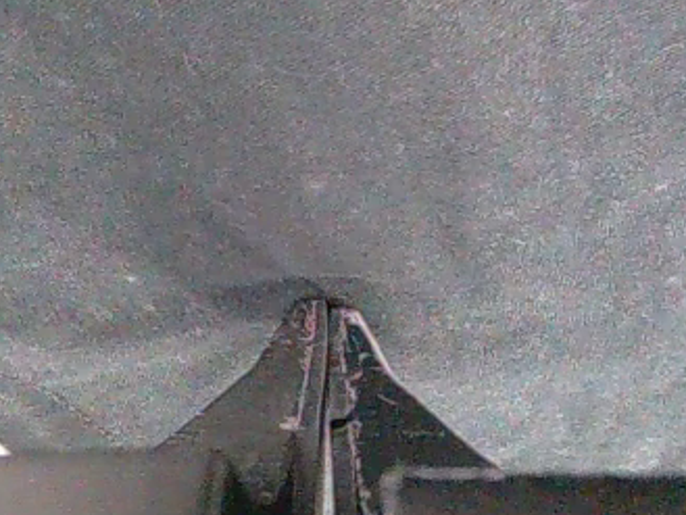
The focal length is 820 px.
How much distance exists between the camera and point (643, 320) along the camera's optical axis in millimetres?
149

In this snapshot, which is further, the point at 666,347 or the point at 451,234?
the point at 666,347

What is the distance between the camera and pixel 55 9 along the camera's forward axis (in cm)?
10.6

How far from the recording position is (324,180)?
0.13 metres

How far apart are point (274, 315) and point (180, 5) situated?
0.06 metres

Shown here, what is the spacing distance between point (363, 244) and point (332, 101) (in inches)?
1.17

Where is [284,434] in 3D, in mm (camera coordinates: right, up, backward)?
(-6, -19, -88)

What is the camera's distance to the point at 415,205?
0.13 m

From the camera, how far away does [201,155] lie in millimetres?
124

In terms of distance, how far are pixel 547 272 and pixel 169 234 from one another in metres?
0.07

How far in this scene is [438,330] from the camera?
0.15 meters

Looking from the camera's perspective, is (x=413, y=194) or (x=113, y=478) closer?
(x=113, y=478)

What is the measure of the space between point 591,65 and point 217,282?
7.2 cm

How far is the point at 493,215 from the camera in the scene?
131 mm

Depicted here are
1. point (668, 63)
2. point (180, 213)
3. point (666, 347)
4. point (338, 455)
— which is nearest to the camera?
point (338, 455)

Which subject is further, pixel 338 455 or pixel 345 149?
pixel 345 149

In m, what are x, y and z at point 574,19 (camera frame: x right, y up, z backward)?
(0.030, 0.031, -0.106)

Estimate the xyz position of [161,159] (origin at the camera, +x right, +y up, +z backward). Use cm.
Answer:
(-2.8, 1.5, -12.4)

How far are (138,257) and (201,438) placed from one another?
6.1 centimetres

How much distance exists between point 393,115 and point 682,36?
0.133 feet

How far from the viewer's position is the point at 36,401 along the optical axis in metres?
0.17

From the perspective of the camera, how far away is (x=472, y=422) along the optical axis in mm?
175

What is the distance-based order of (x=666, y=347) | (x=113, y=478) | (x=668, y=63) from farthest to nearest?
(x=666, y=347) → (x=668, y=63) → (x=113, y=478)
